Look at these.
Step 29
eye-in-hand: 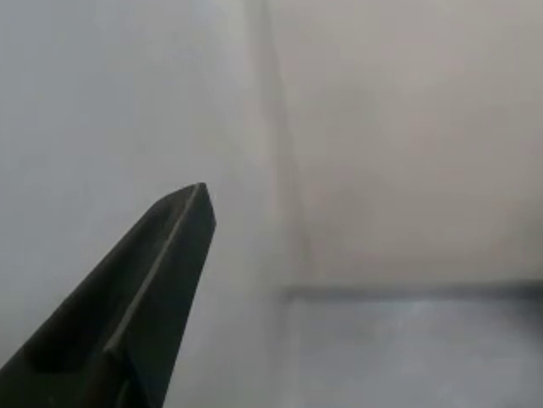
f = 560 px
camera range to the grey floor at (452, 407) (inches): 27.2
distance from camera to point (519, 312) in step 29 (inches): 30.1
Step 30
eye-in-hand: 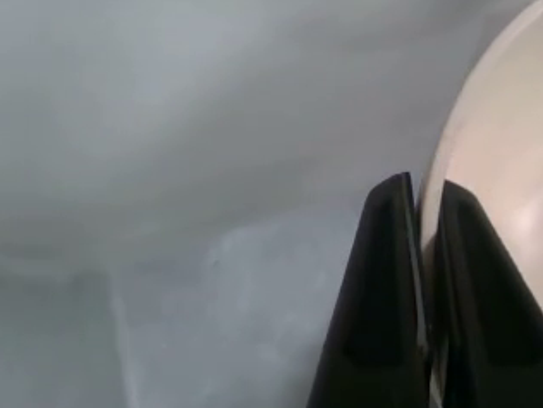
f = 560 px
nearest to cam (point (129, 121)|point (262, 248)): point (129, 121)
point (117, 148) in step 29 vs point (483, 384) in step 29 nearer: point (117, 148) in step 29
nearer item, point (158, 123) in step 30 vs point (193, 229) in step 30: point (158, 123) in step 30
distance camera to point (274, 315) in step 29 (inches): 26.0
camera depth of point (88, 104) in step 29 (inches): 10.6
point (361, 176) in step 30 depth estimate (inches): 21.5
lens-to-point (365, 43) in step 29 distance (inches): 18.2
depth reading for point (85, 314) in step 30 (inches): 27.1
